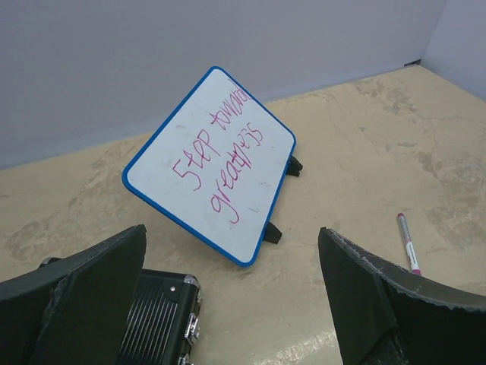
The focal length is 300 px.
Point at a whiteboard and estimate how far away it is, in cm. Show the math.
Pixel: (209, 170)
Endpoints: (166, 121), (272, 209)
Size in pixels = √((272 − 166)² + (209 − 121)²) = 138 px
True size ≈ 20.7 cm
Distance = focal length × true size ÷ size in pixels = 300 × 20.7 ÷ 138 = 45.0 cm
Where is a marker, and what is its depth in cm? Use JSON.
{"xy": [408, 246], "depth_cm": 44.4}
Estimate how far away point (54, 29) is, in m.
0.479
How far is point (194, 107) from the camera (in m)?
0.454
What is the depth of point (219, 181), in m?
0.430
